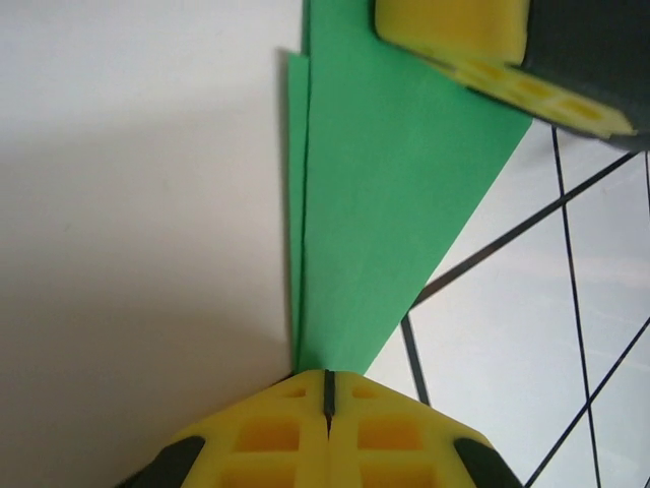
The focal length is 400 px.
1. Camera-to-surface at 191,174 range? Measure in m. Roughly is fine. Format: JSON
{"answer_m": 0.08}
2. i need the depth for the surface at 517,299
Measure in m. Roughly is fine. Format: JSON
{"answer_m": 0.15}
3. Looking at this photo, what's the depth of the surface at 135,324? Measure in m. Roughly is fine. Format: JSON
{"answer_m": 0.07}
4. the depth at the surface at 397,453? Measure in m. Roughly is fine. Format: JSON
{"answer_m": 0.06}
5. i need the depth for the surface at 58,141
Measure in m. Roughly is fine. Format: JSON
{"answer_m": 0.06}
6. Give an estimate of the distance between the surface at 58,141 and the surface at 141,310. Measure in m. Roughly is fine. Format: JSON
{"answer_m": 0.03}
7. Compute the depth of the surface at 141,310 in camera coordinates. Measure in m. Roughly is fine. Format: JSON
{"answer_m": 0.07}
